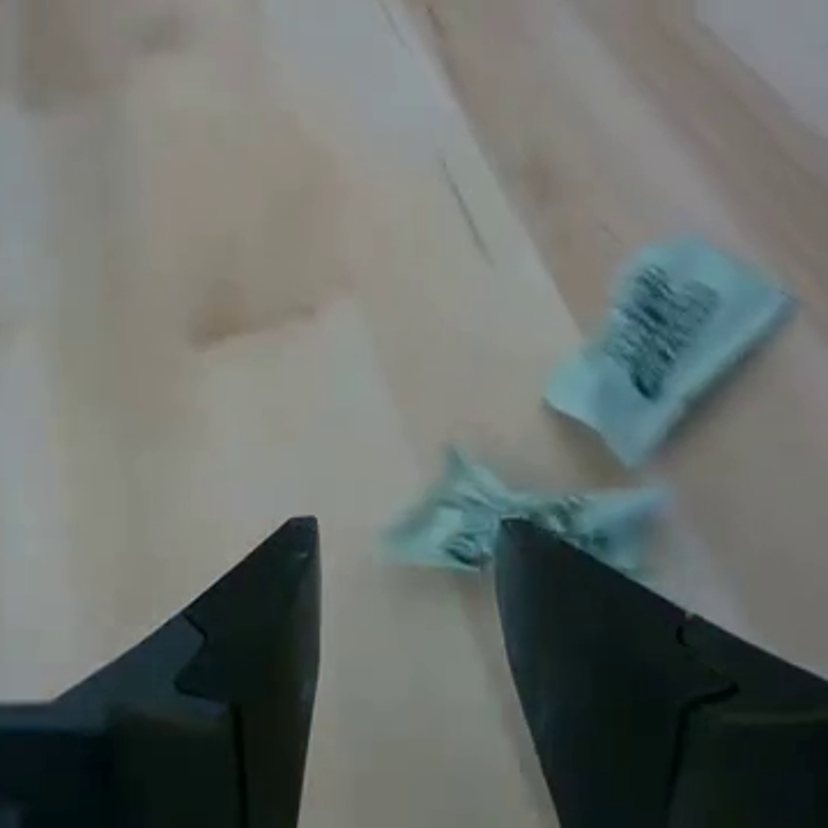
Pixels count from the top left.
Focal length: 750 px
What's the depth of the green-and-white Stevia packet at column 700, row 309 in this frame (mm)? Leave out the unit.
Answer:
158
With depth held fixed, what translation aligns the gripper with the green-and-white Stevia packet at column 700, row 309 (mm)? Leave out the unit. Count left and up as positive.
Answer:
-66, +24
